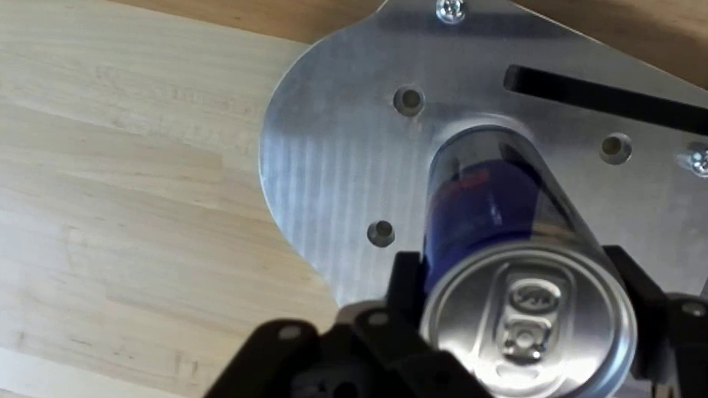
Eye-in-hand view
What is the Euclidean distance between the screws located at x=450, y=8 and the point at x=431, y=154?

About 68 millimeters

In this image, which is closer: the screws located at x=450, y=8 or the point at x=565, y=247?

The point at x=565, y=247

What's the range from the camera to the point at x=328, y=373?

About 110 millimeters

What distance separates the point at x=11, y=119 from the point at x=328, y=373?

About 312 millimeters

